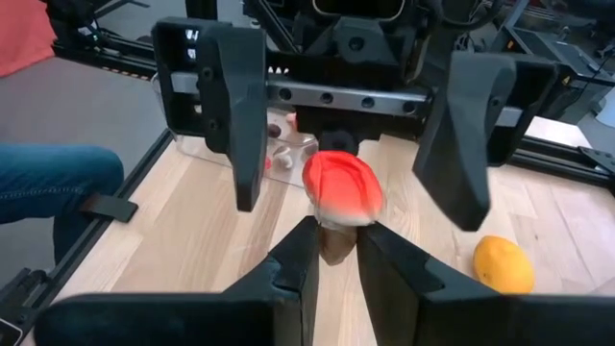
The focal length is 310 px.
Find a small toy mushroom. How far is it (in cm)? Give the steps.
Location: (340, 182)
Opposite edges: (334, 151), (355, 241)
Span in pixels = √((355 - 334)² + (241 - 151)²) = 92 px
Actual span ≈ 3.0 cm
Distance = focal length · actual span / span in pixels = 310 · 3.0 / 92 = 10.1 cm
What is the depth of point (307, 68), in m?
0.150
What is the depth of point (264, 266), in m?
0.068
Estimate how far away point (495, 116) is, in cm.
13.6
